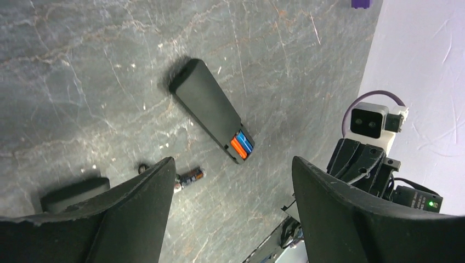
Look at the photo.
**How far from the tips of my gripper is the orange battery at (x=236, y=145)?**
12.6cm

